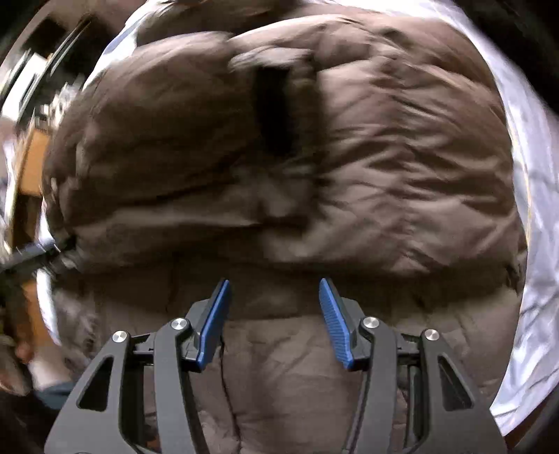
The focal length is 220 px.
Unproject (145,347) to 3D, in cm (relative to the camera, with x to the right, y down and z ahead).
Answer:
(-4.9, 4.5, 6.1)

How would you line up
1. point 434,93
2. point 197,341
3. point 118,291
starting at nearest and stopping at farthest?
point 197,341 → point 434,93 → point 118,291

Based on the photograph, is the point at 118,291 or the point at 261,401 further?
the point at 118,291

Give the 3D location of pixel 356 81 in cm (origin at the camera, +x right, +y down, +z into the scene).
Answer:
(5.7, -10.4, 11.8)

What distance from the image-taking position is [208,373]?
0.467 ft

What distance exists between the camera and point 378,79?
11.4 centimetres

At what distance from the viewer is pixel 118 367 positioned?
43mm

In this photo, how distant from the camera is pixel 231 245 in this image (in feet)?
0.509

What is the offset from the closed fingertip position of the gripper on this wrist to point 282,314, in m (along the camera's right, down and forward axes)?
(0.004, 0.022, 0.010)

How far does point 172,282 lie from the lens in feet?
0.545

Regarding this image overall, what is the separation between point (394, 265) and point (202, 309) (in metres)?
0.113

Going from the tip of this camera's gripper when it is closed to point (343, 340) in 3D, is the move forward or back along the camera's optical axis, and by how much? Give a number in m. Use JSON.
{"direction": "back", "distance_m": 0.060}

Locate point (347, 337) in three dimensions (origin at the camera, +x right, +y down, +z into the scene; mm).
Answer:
(26, 39, 68)

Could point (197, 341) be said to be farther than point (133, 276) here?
No

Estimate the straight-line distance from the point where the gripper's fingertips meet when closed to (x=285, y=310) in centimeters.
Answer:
2.3

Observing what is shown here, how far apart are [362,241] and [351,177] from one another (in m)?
0.040

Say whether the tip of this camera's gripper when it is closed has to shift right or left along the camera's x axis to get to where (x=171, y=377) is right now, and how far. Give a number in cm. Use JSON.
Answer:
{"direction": "left", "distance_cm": 3.1}

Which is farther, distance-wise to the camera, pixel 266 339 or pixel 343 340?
pixel 266 339

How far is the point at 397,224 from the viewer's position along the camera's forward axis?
0.115 m

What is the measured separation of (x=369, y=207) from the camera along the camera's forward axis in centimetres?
12.1

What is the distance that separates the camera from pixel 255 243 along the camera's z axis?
150mm

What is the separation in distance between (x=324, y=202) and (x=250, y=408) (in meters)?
0.168

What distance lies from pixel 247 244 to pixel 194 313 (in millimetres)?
74

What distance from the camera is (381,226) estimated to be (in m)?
0.119

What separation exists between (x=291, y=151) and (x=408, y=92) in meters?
0.101

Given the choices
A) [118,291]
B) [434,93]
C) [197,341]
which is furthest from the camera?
[118,291]

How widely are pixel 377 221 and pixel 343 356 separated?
3.28 inches
